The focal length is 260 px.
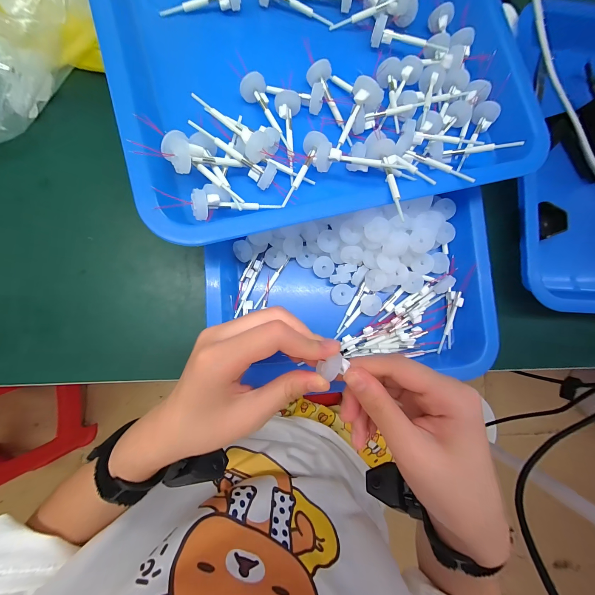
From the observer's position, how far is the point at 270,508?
29.6 cm

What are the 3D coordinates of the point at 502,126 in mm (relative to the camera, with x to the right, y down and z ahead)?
(183, -153, 229)

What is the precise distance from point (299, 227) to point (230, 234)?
74 millimetres

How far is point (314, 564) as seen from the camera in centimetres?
25.8

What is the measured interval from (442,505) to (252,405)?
0.398 ft

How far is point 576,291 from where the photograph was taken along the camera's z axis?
282 millimetres

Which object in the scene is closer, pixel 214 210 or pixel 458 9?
pixel 214 210

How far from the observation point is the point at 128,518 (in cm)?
24.9

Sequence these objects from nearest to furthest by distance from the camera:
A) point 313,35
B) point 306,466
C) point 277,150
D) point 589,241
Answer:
point 277,150
point 313,35
point 589,241
point 306,466

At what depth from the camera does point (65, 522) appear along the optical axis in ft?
0.722

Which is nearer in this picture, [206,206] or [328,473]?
[206,206]

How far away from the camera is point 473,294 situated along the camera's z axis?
0.245 meters

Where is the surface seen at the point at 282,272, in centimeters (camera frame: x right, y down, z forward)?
(-1.5, -2.5, 25.6)

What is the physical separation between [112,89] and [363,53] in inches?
8.40

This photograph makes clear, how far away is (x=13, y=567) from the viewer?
0.622 ft

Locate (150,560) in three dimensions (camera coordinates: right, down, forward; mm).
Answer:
(-119, 213, 208)

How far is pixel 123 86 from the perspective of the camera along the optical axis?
6.96 inches

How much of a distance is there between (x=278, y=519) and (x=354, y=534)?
0.310ft

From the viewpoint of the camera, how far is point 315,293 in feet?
0.845

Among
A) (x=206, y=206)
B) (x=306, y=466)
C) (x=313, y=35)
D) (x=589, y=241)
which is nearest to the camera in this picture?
(x=206, y=206)

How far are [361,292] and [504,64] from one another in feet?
0.756

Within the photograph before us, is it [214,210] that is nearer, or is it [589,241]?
[214,210]

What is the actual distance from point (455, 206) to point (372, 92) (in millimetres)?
132
